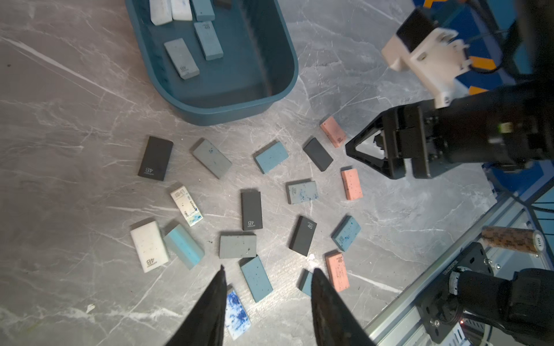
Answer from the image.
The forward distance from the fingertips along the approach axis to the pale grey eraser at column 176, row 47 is 22.3 cm.
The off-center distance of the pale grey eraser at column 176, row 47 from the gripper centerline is 12.0 cm to the left.
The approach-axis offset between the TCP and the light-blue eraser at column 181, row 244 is 9.2 cm.
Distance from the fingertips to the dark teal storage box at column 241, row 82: 25.1 cm.
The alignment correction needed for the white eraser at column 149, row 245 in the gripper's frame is 12.9 cm to the left and 7.2 cm down.
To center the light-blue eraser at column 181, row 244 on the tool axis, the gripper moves 9.7 cm to the left and 7.6 cm down.
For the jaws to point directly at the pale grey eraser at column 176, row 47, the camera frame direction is up.
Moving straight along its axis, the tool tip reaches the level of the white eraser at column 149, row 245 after 8.7 cm.
